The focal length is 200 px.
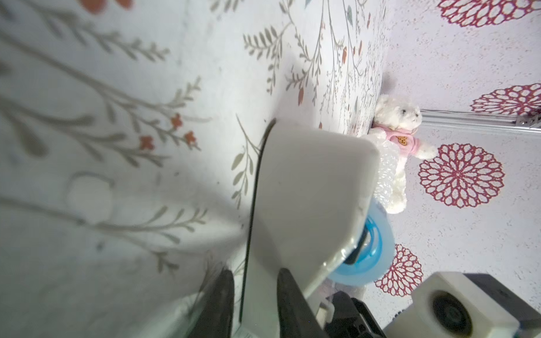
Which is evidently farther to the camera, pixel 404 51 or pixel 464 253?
pixel 464 253

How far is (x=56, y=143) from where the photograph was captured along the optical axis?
0.035m

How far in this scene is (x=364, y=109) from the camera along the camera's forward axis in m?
0.385

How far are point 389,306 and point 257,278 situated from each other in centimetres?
86.6

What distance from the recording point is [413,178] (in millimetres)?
760

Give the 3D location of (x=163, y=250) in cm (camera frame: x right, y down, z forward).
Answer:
(-3.4, 2.4, 6.0)

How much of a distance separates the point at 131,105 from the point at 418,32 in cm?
62.0

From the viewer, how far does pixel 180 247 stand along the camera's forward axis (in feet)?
0.216

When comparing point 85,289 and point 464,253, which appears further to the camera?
point 464,253

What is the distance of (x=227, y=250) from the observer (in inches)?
3.62

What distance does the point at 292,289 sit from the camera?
7.7cm

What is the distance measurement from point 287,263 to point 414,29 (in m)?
0.585

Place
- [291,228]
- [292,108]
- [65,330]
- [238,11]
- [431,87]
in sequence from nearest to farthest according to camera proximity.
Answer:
[65,330]
[238,11]
[291,228]
[292,108]
[431,87]

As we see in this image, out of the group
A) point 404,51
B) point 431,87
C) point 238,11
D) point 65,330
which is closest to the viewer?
point 65,330

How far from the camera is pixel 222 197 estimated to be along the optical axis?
0.080m

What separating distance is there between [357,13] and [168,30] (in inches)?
8.69

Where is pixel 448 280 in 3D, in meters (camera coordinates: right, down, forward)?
(0.111, 0.065, 0.130)

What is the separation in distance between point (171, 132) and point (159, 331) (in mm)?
65

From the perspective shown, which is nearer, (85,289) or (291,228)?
(85,289)

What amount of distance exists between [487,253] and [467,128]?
1.245 feet

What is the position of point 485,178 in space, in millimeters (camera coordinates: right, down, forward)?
(693, 28, 679)

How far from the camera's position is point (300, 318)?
0.210 ft

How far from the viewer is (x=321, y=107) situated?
16.9 centimetres
